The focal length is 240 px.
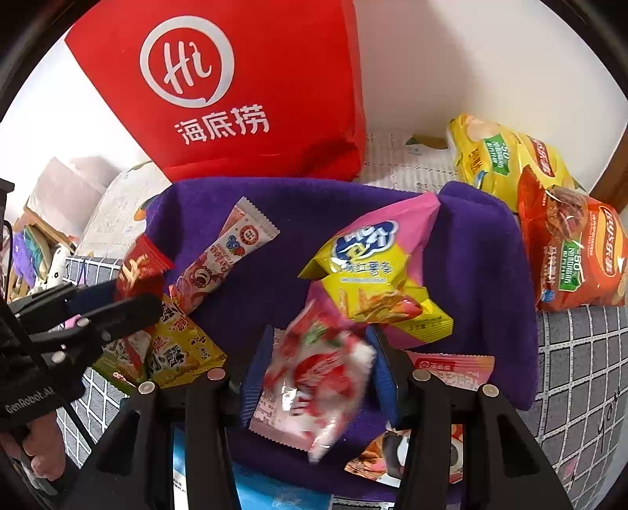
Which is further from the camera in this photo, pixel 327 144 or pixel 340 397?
pixel 327 144

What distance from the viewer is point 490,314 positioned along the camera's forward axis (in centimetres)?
13.3

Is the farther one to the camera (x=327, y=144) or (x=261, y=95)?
(x=327, y=144)

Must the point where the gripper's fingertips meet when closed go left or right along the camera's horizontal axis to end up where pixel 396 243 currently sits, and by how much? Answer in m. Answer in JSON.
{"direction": "right", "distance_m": 0.038}

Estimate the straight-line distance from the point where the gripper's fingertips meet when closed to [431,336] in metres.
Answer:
0.071

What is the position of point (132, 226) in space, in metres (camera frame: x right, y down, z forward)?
(-0.264, -0.058, 0.264)

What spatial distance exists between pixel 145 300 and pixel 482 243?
0.712 ft

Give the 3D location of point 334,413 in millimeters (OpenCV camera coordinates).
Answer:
(7, 63, 90)

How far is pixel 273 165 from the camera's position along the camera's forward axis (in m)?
0.199

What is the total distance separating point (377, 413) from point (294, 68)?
0.226 metres

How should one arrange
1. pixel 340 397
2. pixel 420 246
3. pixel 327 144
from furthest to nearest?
pixel 327 144 > pixel 420 246 > pixel 340 397

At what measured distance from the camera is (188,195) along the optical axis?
217 mm

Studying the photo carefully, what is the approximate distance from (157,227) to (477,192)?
11.50 inches

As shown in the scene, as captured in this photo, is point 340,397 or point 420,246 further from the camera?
point 420,246

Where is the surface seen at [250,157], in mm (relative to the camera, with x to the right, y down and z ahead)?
(-61, -97, 193)

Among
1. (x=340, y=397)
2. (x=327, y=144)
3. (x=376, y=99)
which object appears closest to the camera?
(x=340, y=397)

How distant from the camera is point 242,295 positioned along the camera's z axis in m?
0.183

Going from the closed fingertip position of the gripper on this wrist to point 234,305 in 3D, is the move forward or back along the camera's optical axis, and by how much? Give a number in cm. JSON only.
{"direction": "forward", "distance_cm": 5.2}

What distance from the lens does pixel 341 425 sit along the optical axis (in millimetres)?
89

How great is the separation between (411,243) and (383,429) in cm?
11.9

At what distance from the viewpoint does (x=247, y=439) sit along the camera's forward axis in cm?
13.2

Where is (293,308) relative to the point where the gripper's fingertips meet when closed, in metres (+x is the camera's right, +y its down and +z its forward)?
(-0.020, -0.007, 0.043)

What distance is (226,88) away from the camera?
0.126m

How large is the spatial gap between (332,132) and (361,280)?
11.6 centimetres

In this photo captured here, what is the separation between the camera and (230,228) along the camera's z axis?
0.169m

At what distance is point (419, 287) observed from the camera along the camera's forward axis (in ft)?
0.400

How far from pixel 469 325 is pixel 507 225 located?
7.9 centimetres
